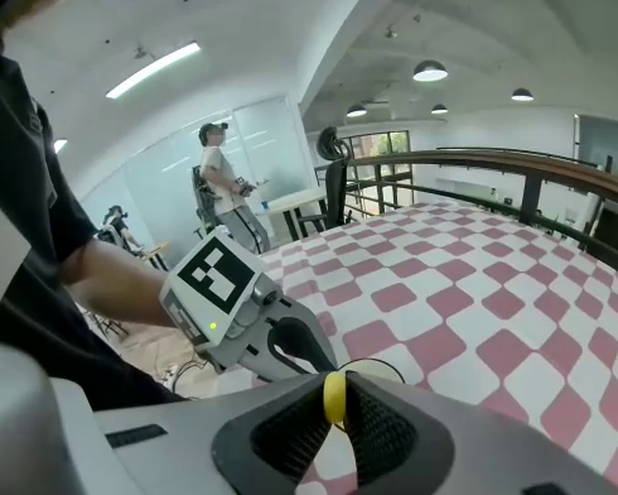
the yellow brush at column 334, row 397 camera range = 0.08 metres
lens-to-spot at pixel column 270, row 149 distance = 2.99 metres
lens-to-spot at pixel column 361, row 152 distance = 5.03 metres
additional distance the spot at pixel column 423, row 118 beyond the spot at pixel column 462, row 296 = 4.04 metres
